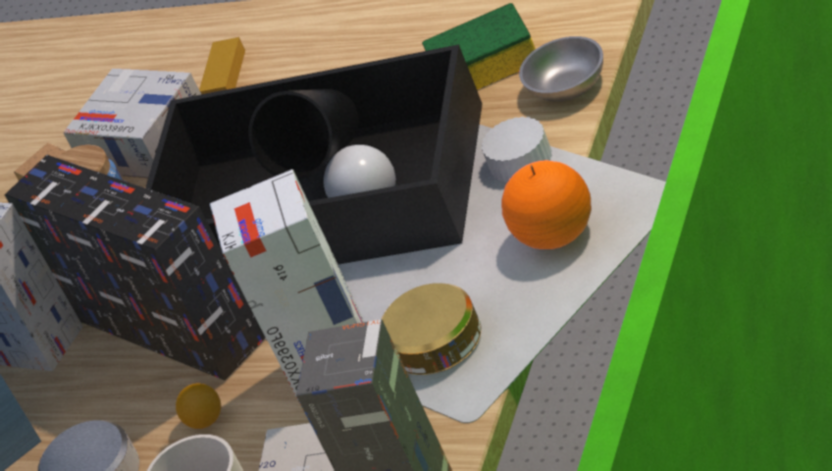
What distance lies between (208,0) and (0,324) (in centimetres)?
213.6

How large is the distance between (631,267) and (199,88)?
109.6cm

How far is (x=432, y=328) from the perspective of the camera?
209.4cm

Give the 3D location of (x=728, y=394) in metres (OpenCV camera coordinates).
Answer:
(0.201, 0.103, 1.572)

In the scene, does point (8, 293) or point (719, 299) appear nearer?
point (719, 299)

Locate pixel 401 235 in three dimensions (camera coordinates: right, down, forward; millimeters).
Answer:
(-13, 0, 2222)

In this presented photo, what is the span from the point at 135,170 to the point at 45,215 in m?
0.275

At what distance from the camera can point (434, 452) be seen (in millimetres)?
1960

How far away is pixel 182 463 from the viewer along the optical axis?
6.622 feet

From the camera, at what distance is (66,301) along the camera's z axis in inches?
90.08

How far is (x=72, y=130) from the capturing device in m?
2.461

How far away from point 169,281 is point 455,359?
257 mm

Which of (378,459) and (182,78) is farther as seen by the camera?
(182,78)

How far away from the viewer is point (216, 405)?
6.997 feet

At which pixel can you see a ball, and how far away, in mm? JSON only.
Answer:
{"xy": [198, 405], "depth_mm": 2124}

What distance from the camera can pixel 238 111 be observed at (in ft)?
7.870

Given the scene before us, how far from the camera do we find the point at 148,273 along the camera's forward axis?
6.983 ft

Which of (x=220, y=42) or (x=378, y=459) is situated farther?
(x=220, y=42)
